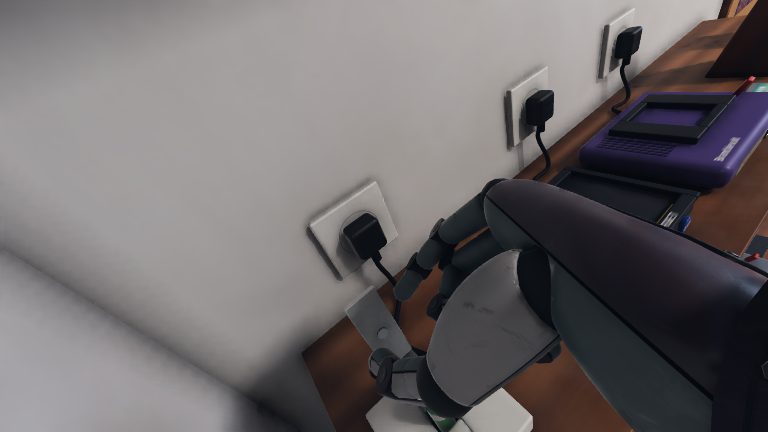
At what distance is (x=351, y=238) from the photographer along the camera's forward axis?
10.67 inches

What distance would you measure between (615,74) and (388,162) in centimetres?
53.3

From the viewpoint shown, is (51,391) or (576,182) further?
(576,182)

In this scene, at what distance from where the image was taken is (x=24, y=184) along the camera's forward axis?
0.533 feet

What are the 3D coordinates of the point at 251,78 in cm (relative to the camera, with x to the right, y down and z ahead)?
(-9.9, -10.3, 20.6)

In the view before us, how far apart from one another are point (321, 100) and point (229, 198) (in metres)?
0.114

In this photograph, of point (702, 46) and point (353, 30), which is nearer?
point (353, 30)

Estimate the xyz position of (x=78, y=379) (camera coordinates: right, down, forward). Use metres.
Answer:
(-0.174, 0.093, 0.156)

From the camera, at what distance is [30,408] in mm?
128

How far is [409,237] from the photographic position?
36.3 cm

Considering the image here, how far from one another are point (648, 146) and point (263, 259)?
48.0cm

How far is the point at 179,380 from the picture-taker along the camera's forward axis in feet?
0.751

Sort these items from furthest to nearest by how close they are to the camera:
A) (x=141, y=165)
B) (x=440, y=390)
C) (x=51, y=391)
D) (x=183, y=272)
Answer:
(x=183, y=272), (x=141, y=165), (x=51, y=391), (x=440, y=390)

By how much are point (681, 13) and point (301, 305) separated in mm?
956

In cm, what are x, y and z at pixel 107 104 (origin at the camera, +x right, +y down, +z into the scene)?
(-17.1, -6.9, 17.0)

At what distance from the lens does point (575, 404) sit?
0.212 meters

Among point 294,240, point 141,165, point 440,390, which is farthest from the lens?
point 294,240

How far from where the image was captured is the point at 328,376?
11.54 inches

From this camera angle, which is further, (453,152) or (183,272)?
(453,152)

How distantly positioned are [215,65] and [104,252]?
0.502 ft

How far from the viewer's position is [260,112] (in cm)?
21.7

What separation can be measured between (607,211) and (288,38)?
23.4 cm

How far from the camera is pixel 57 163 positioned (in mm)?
167
